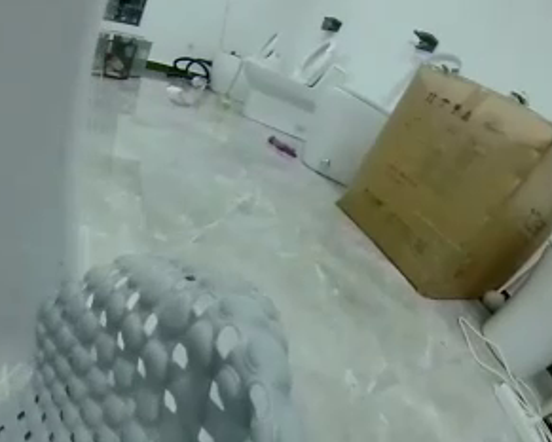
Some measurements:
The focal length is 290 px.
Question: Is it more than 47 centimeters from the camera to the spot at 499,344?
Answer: Yes.

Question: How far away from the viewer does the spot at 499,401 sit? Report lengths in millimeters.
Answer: About 553 millimeters.

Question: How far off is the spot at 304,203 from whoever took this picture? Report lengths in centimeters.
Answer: About 107.2 centimeters.

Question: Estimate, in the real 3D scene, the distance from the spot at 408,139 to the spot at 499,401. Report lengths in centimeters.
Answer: About 86.6 centimeters.

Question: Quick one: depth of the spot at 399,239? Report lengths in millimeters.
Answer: About 952 millimeters.

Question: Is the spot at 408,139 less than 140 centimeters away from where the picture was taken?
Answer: Yes.

